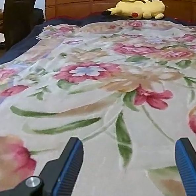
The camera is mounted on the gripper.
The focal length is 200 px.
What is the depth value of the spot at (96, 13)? 1.554 m
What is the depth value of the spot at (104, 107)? 0.430 m
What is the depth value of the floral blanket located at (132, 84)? 0.523 m
